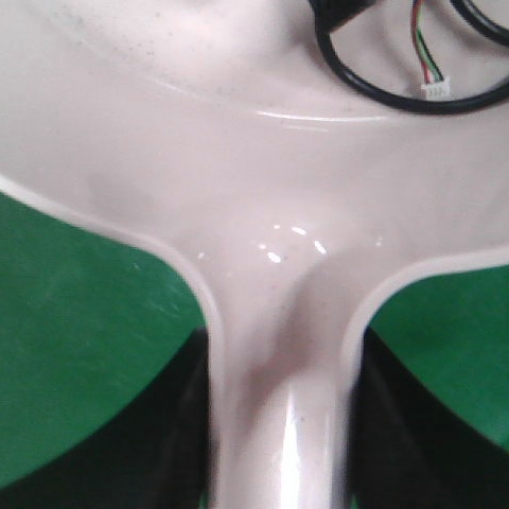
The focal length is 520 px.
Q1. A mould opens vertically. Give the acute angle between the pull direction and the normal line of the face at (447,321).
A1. ~0 deg

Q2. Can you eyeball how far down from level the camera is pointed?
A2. ~58 deg

